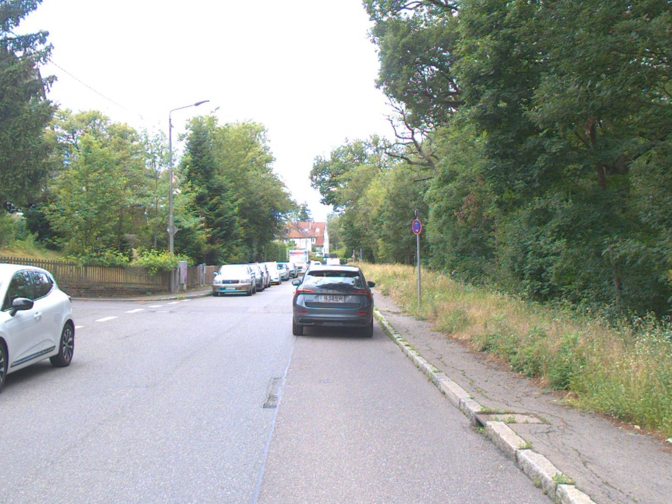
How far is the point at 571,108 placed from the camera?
13.2 meters

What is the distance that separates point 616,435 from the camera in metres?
7.09

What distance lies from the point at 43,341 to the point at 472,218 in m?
31.2

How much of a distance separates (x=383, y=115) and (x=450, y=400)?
176ft

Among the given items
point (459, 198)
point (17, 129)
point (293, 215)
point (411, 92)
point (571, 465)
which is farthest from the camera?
point (293, 215)

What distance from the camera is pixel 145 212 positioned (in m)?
40.0

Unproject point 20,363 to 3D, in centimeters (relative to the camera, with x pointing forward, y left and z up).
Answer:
(978, 387, -131)

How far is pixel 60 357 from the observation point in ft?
37.2

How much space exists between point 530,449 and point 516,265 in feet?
73.2

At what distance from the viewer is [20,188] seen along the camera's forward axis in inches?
1040

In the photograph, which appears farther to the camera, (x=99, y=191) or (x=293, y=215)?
(x=293, y=215)

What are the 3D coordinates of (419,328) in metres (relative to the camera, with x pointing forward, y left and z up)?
(18.62, -1.94, -1.70)

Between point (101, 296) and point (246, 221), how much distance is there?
3493cm

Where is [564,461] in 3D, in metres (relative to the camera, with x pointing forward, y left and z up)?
(5.95, -1.69, -1.48)

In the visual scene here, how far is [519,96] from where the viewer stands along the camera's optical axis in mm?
19517

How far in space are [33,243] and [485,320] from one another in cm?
2489

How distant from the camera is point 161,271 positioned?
112 feet

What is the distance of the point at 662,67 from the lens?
38.5 feet

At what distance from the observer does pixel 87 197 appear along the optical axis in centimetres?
3047

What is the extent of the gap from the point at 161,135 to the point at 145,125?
81cm

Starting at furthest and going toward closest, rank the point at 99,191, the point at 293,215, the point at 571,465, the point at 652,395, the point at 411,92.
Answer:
the point at 293,215, the point at 411,92, the point at 99,191, the point at 652,395, the point at 571,465

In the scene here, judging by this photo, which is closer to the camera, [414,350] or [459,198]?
[414,350]

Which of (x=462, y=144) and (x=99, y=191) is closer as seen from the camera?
(x=99, y=191)
